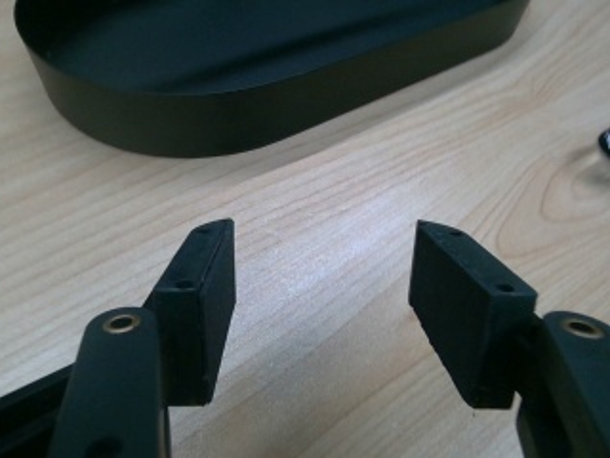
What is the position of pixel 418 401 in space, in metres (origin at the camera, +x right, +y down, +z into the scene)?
(0.033, 0.050, 0.121)

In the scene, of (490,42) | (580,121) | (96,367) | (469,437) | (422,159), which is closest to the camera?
(96,367)

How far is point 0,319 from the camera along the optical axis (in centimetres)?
12.2

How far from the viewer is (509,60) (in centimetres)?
23.9

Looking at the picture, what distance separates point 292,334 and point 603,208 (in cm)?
14.0

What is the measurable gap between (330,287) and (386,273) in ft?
0.068

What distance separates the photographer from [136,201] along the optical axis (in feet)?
0.505

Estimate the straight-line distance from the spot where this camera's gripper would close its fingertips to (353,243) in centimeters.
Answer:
4.1

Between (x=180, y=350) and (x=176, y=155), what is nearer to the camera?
(x=180, y=350)

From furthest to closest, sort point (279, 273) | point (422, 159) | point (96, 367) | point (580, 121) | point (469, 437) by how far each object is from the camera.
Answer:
point (580, 121) → point (422, 159) → point (279, 273) → point (469, 437) → point (96, 367)

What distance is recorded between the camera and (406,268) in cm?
14.9

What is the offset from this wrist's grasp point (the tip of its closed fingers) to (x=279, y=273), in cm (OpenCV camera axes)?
(-1.3, 0.8, 2.8)

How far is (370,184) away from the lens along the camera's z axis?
17.1cm

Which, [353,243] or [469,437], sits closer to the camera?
[469,437]

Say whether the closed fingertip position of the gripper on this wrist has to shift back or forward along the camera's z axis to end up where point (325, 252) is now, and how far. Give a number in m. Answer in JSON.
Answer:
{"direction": "forward", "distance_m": 0.035}

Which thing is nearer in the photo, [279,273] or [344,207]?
[279,273]

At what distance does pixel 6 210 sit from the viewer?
0.145 m

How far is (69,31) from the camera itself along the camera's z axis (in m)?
0.204

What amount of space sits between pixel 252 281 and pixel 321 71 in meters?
0.091

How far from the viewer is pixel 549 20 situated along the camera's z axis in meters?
0.273

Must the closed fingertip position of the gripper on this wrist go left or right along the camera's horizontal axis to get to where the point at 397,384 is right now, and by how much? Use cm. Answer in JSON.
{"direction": "right", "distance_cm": 2.3}

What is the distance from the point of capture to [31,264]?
134mm

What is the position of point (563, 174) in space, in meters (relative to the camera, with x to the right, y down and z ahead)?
(0.112, -0.024, 0.185)

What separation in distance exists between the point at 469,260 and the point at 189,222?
102 millimetres

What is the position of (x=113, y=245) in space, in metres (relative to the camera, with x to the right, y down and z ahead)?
(-0.067, 0.006, 0.142)

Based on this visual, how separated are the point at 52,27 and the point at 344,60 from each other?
0.142 meters
